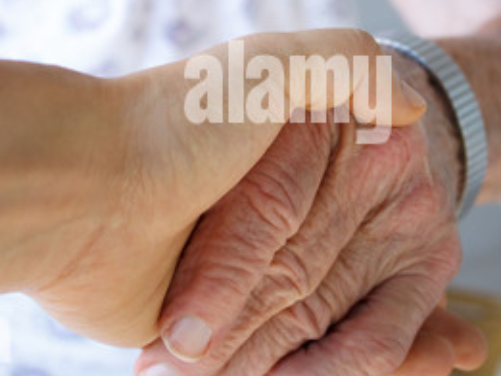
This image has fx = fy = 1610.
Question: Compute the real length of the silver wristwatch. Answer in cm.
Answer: 5.9 cm

